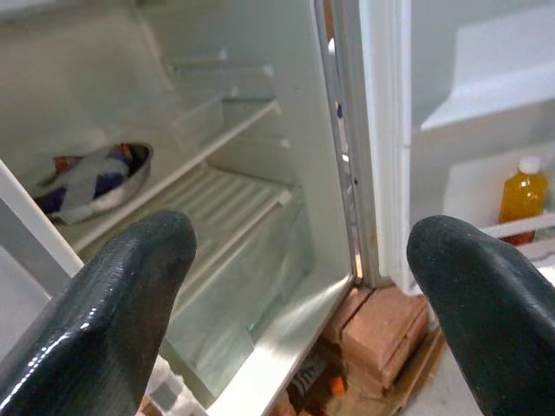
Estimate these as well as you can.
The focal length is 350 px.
Tell me how far into the scene the point at (484, 299) sits, measured from the camera. Use cm. Reply in plain English. -> The camera is 7.1cm from the point at (484, 299).
How far away does the point at (349, 185) sit from the point where this was shot, in cm? Reply in plain English. -> Estimated at 61.3cm.
What's the range from the camera to the point at (353, 298), in cm? Reply in plain English. -> 78.7cm.
Depth of the point at (372, 314) from the viewer, in cm? Reply in plain English. -> Roughly 75.8cm from the viewpoint.
I need to know: is the point at (338, 364) nearer the camera than the point at (191, 243) is? Reply YES or NO. -> NO
How much distance separates the camera from the point at (9, 268), in cm? Reply in plain English. -> The point at (9, 268) sits about 25.2cm away.
